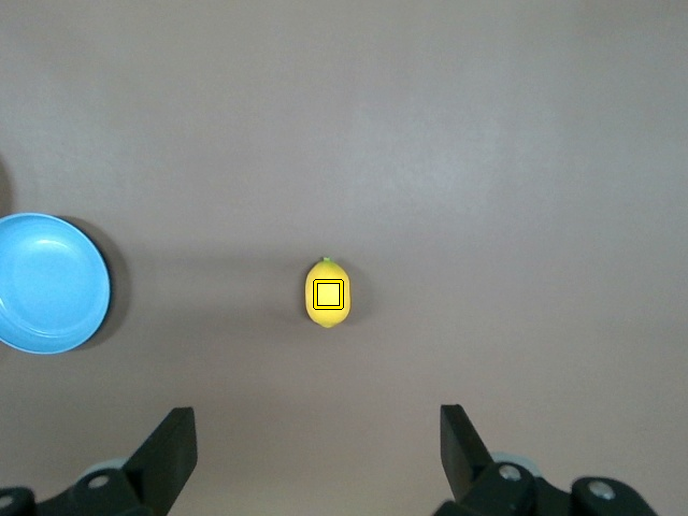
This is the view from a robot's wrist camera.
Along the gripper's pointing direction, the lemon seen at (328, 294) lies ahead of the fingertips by 36.5 centimeters.
